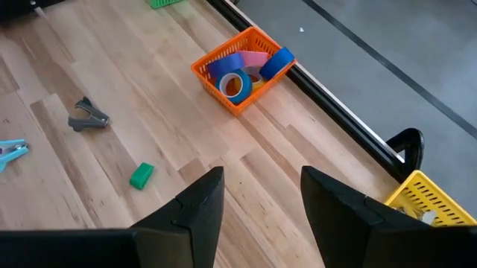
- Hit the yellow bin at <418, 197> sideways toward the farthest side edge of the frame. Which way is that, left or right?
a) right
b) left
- b)
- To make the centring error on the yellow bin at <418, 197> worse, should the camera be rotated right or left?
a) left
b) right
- a)
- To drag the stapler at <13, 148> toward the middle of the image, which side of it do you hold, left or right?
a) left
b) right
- b)
